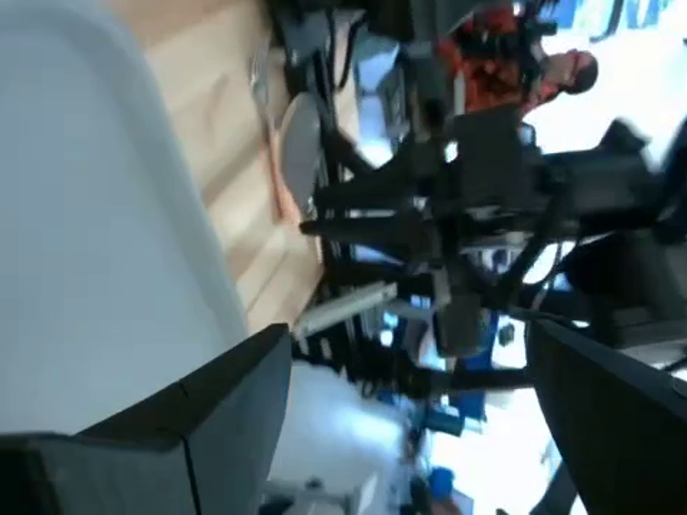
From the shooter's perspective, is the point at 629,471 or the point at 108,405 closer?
the point at 629,471

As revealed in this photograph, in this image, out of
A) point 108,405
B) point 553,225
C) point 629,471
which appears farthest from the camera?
point 108,405

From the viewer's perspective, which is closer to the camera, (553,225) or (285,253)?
(553,225)

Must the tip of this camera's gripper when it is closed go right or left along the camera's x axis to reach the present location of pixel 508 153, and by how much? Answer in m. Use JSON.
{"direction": "right", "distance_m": 0.065}

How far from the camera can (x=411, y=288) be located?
2.081ft

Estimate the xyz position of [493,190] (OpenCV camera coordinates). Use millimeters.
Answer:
(73, -32, 222)

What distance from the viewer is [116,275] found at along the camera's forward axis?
0.324 meters

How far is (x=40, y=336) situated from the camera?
279 mm

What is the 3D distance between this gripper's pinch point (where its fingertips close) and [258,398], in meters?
0.041

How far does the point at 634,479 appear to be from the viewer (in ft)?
0.224

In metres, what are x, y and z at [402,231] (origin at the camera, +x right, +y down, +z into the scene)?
(0.034, -0.015, 0.265)

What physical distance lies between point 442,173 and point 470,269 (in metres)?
0.057

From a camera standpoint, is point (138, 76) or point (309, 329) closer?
point (138, 76)

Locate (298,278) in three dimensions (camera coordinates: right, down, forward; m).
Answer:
(-0.057, 0.027, 0.596)

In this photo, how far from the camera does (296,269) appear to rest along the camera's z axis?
1.928ft

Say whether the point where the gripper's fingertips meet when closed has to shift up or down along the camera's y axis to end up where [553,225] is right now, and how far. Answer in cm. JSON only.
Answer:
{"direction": "up", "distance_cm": 3.9}

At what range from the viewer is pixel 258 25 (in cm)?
43.5

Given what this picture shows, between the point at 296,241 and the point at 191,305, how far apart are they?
0.198 meters

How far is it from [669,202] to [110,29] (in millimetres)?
334

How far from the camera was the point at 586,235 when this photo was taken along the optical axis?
0.878 feet

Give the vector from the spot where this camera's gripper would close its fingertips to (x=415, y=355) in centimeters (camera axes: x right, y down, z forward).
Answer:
(11.2, 15.2, 70.1)

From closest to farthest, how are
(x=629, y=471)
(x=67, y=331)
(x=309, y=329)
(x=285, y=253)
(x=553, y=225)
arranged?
(x=629, y=471) → (x=553, y=225) → (x=67, y=331) → (x=285, y=253) → (x=309, y=329)

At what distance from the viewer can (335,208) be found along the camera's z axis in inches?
11.19

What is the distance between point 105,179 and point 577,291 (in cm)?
30.0

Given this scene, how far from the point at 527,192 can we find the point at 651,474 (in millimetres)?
171

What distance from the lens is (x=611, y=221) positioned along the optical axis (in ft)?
0.860

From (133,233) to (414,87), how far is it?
8.50 inches
